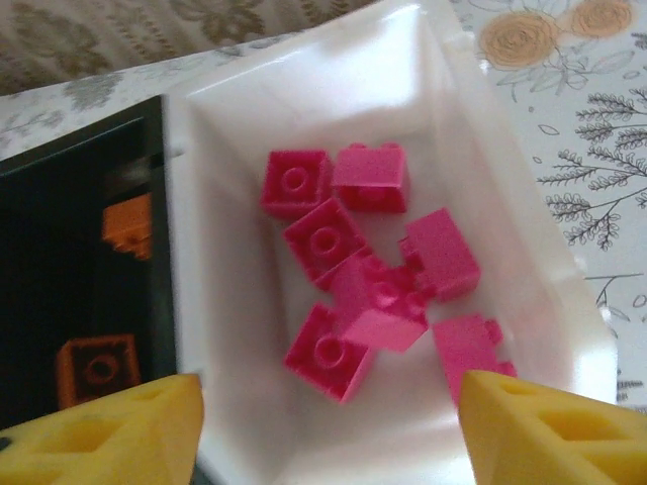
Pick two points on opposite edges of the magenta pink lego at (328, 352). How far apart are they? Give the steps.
Real span ~ 3.4 cm
Edges: (299, 333), (364, 376)
Apparent span = sqrt((364 - 299)**2 + (376 - 333)**2) = 78 px
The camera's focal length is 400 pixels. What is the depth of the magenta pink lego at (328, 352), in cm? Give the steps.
Distance = focal length * real span / apparent span = 400 * 3.4 / 78 = 17.4 cm
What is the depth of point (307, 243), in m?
0.190
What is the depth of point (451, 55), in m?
0.138
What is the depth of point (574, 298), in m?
0.102
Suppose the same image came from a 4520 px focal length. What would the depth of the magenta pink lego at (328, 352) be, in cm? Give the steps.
Distance = focal length * real span / apparent span = 4520 * 3.4 / 78 = 197.0 cm
